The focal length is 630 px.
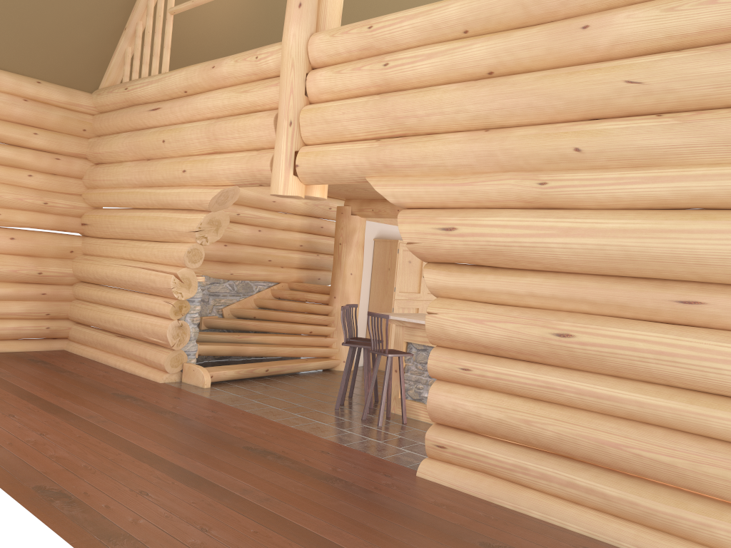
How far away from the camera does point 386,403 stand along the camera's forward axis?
876cm

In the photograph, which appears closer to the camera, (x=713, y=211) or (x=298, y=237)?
(x=713, y=211)

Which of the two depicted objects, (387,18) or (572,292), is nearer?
(572,292)

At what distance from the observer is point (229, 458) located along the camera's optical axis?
5.78 m

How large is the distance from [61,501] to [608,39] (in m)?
5.36

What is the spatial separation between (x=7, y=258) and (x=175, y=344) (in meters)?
3.47

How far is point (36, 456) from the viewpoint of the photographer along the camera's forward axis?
212 inches

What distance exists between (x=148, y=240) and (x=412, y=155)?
17.1ft

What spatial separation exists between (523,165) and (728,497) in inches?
114

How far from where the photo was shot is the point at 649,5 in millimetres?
4802

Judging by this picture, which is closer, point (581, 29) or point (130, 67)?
point (581, 29)

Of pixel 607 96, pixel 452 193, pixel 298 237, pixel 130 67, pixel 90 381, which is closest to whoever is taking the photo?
pixel 607 96

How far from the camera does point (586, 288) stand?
4996 millimetres

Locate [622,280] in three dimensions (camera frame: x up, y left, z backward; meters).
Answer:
(-0.05, -1.97, -4.86)

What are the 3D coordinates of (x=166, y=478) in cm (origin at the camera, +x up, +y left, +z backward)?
(-166, 161, -513)

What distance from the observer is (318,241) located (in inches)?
489

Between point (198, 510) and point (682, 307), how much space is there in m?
3.75

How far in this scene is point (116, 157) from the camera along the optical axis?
10.2 metres

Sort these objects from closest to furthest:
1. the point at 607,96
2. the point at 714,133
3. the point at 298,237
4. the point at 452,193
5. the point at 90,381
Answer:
the point at 714,133 → the point at 607,96 → the point at 452,193 → the point at 90,381 → the point at 298,237

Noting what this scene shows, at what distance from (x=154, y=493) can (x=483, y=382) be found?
2799mm

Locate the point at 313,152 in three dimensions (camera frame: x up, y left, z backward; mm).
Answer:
(1355, 576, -7047)

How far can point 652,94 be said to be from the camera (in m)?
4.68

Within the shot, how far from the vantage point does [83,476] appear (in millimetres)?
5010
